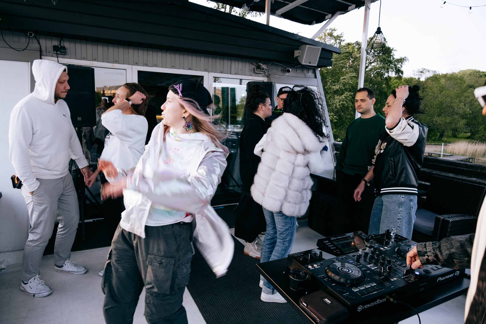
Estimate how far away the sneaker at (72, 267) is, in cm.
280.3
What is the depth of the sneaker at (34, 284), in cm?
247.4
